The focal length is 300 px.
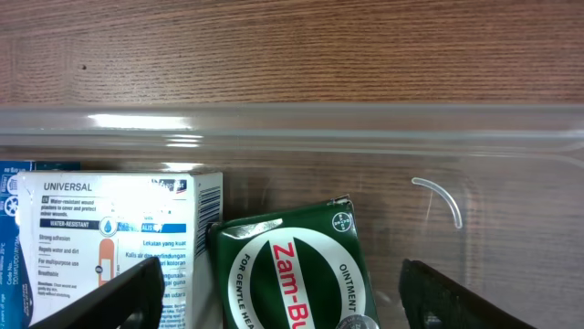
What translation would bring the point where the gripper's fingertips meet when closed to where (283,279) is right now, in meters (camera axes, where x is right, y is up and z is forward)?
(-0.002, -0.010, 0.021)

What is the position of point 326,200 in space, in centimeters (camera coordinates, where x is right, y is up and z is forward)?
(1.8, -1.8, 14.7)

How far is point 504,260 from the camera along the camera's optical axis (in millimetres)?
136

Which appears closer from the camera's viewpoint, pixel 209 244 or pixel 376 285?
pixel 209 244

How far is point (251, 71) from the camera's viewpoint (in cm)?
15.3

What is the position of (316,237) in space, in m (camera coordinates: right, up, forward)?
(0.010, -0.029, 0.115)

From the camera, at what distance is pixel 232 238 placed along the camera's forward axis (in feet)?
0.386

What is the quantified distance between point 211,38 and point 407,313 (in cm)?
15.2

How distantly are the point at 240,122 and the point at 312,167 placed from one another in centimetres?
4.4

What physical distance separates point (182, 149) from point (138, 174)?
4.4 cm

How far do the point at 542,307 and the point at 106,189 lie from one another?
0.196 metres

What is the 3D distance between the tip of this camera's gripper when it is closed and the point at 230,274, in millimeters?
34

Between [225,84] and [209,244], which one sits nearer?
[209,244]

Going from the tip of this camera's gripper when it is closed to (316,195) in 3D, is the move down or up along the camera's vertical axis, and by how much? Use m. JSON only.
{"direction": "up", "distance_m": 0.019}

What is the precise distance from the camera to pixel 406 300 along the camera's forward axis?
0.091 meters

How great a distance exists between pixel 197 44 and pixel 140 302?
128 mm

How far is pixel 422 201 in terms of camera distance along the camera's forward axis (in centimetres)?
14.1

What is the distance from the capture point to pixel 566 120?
13.3cm

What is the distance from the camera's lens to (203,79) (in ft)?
0.514

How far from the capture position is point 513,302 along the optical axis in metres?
0.136

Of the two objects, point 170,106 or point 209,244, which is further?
point 170,106

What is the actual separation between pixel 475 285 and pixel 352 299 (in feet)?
0.222

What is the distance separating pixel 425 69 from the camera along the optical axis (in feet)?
0.465

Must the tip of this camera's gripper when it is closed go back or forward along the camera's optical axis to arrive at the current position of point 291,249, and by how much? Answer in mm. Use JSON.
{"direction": "forward", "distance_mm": 21}

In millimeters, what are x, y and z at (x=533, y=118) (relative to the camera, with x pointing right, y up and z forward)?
(113, 21, 135)
